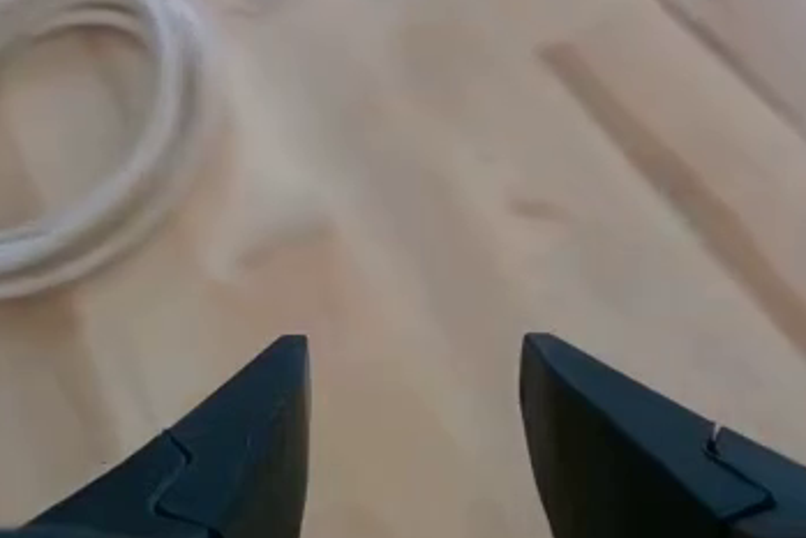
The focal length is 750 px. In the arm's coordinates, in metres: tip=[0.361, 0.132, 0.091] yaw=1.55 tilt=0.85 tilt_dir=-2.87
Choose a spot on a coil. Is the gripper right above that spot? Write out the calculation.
Coil: at (21, 111)
Spot straight below the gripper: (524, 482)
Error right in the picture ≈ -0.186 m
Error up in the picture ≈ 0.150 m
Picture right, in the arm's axes = (cos(yaw), sin(yaw)) = (cos(1.55), sin(1.55)) = (0.021, 1.000)
Picture up, in the arm's axes = (-sin(yaw), cos(yaw)) = (-1.000, 0.021)
Move = error right × picture right + error up × picture up = -0.186 × (0.021, 1.000) + 0.150 × (-1.000, 0.021) = (-0.154, -0.183) m
New position = tip + move = (0.361, 0.132) + (-0.154, -0.183) = (0.207, -0.051) m
Length of the move = √((-0.154)² + (-0.183)²) = 0.239 m
Lined up (within 0.02 m)? 0.239 ≥ 0.02, so no
